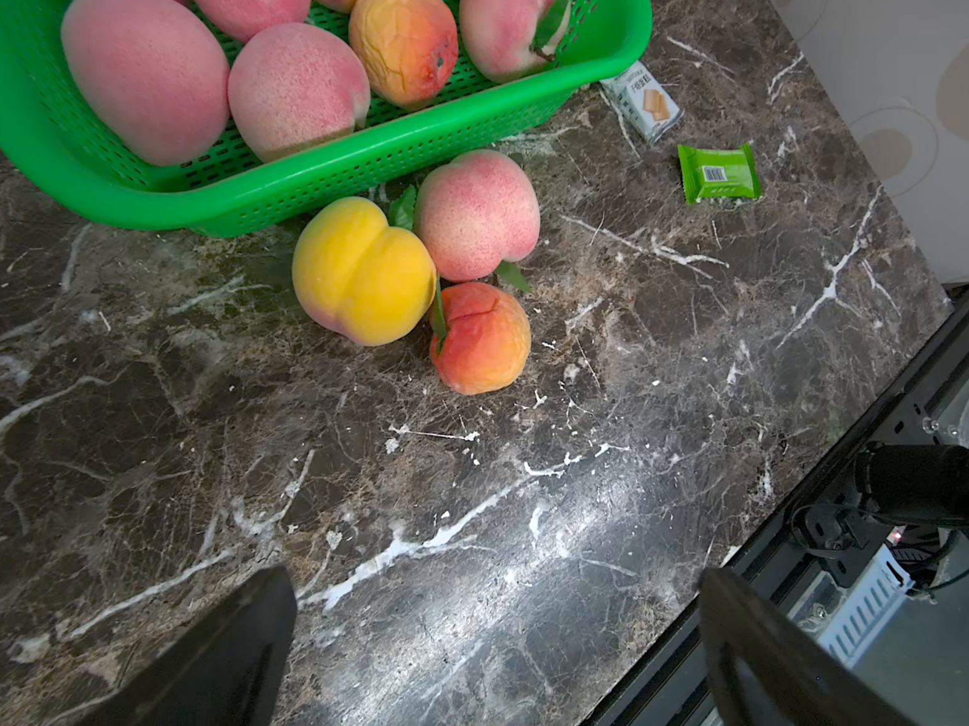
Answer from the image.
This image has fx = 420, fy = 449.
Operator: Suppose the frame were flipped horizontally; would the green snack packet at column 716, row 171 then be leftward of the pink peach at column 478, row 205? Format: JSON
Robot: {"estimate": "yes"}
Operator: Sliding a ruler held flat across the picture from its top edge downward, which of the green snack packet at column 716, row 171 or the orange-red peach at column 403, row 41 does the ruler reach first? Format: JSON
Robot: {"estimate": "the orange-red peach"}
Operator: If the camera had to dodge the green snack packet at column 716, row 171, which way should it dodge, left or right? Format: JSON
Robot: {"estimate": "left"}
